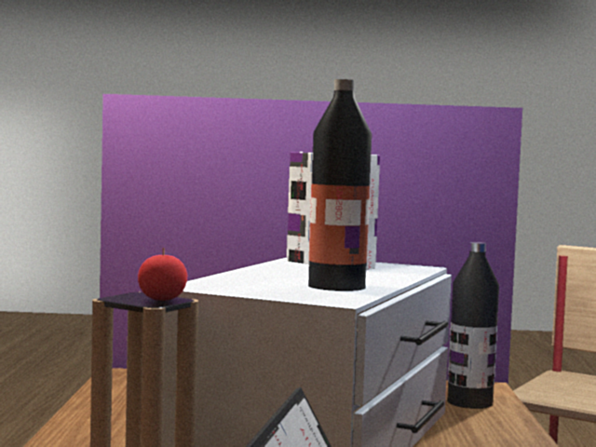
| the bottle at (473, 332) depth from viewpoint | 5.7 ft |
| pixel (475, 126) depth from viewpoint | 6.4 ft |
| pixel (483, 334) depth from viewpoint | 5.7 ft |
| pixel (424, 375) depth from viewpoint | 5.0 ft |
